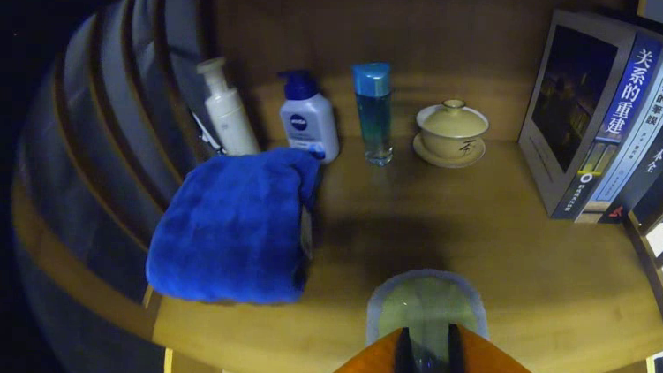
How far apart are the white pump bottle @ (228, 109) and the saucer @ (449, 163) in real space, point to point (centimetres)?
28.8
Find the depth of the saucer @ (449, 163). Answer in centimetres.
32.6
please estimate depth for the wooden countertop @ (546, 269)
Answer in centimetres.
20.1
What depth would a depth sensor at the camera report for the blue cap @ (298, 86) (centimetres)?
31.0
